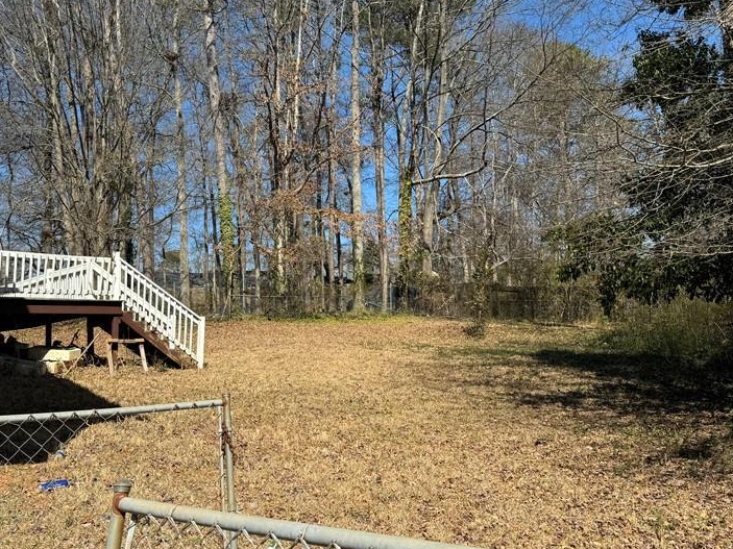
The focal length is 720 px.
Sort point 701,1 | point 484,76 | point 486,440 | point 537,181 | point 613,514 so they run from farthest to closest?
point 484,76 > point 537,181 > point 486,440 > point 701,1 > point 613,514

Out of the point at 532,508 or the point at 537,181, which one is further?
the point at 537,181

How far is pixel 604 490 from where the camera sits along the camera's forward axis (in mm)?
5409

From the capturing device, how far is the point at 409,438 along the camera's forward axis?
23.8ft

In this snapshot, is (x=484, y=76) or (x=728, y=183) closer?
(x=728, y=183)

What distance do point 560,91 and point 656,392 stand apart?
4321 millimetres

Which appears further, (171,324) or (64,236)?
(64,236)

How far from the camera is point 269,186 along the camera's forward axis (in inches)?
982

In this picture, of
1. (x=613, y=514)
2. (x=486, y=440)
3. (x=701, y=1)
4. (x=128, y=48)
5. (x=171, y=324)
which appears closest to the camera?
(x=613, y=514)

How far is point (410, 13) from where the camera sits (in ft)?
91.6

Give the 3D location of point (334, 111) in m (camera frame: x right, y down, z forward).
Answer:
(-1.14, -5.82, 25.74)

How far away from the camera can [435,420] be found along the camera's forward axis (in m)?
8.18

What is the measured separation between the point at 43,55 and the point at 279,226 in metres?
8.26

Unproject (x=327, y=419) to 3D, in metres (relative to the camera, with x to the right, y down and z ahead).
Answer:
(-0.43, 1.65, 8.21)

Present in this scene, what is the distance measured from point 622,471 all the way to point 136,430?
4.76 meters

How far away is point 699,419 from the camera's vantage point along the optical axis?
25.5 feet

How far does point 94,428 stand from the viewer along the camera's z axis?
7.52 meters

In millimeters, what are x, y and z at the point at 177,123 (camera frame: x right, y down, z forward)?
(-6394, -5140, 24687)

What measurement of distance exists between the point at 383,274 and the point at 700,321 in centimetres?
1365

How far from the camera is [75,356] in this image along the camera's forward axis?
474 inches

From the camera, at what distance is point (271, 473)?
599 cm

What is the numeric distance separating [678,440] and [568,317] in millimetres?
15860

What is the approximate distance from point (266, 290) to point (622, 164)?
19913 mm
